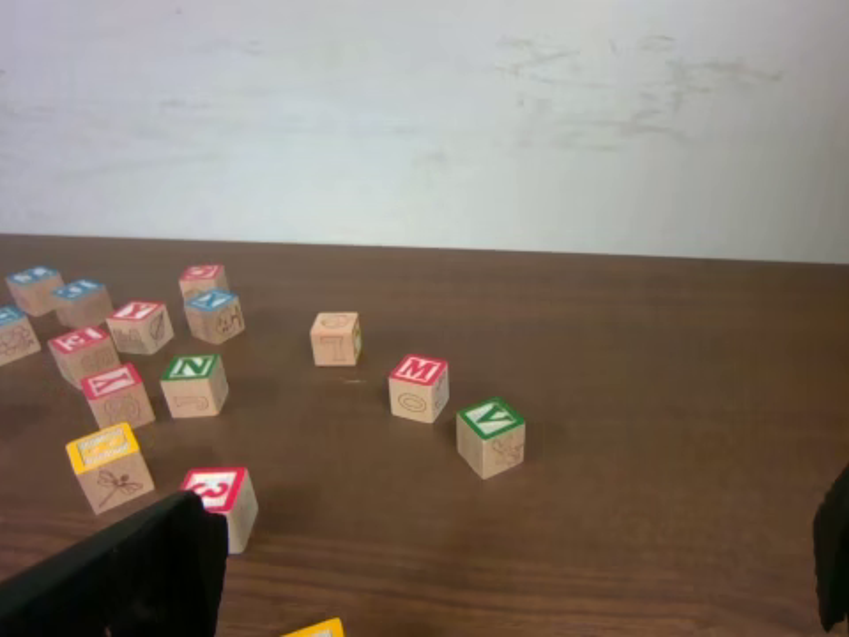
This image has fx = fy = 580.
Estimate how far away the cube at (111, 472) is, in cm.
31.8
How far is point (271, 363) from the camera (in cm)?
43.7
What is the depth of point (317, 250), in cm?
62.7
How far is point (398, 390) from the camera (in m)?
0.376
